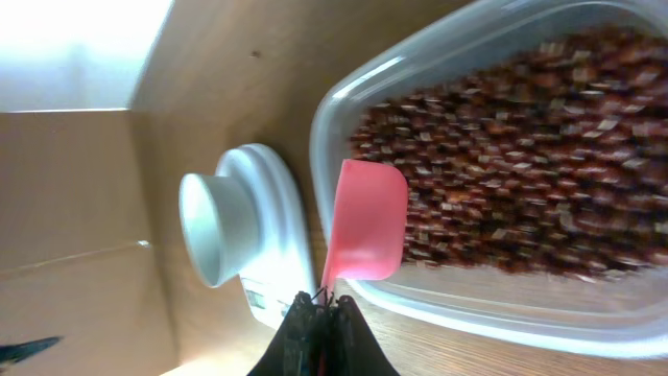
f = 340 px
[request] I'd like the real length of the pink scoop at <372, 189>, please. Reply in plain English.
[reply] 4.1 cm or so.
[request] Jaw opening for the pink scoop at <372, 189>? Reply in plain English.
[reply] Maybe 2.5 cm.
